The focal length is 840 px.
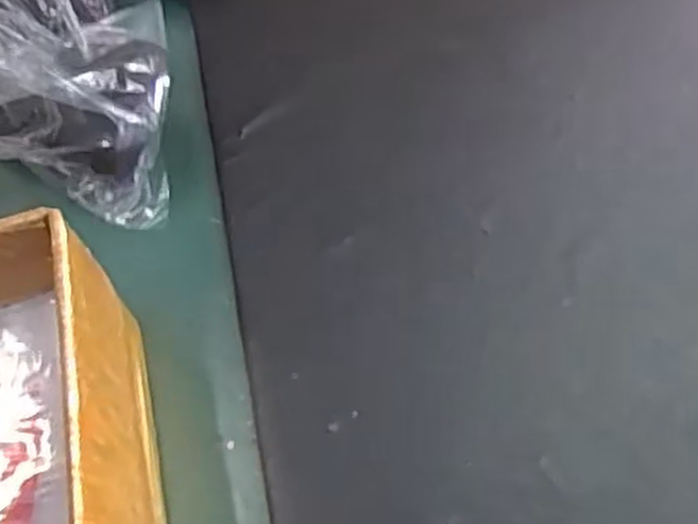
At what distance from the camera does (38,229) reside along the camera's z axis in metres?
0.659

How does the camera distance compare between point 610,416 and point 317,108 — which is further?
point 317,108

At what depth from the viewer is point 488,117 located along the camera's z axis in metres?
0.881

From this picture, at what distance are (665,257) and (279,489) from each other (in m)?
0.419

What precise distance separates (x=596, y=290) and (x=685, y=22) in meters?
0.322

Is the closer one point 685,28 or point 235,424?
point 235,424

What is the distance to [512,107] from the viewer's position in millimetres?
883

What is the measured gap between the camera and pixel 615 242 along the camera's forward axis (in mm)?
829

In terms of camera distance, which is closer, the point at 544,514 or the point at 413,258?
the point at 544,514

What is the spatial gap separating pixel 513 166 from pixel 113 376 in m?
0.447

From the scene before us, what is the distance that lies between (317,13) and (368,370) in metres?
0.436

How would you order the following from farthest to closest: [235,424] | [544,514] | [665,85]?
1. [665,85]
2. [235,424]
3. [544,514]

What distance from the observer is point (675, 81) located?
87.7 centimetres

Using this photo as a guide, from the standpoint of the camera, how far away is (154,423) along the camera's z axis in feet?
2.615

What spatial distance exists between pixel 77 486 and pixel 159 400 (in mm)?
252

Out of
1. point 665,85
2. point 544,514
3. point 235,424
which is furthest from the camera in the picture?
point 665,85

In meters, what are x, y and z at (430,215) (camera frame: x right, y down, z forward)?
(0.082, -0.048, 0.852)

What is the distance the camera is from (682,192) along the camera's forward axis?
0.840m

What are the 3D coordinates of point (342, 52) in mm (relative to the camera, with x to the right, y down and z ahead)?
(-7, -239, 941)

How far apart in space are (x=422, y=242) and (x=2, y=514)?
449mm

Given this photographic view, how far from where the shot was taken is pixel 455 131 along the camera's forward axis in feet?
2.888

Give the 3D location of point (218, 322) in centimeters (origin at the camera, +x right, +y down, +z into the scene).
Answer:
(-13.1, 6.0, 84.2)

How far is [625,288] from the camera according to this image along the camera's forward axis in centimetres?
81.1
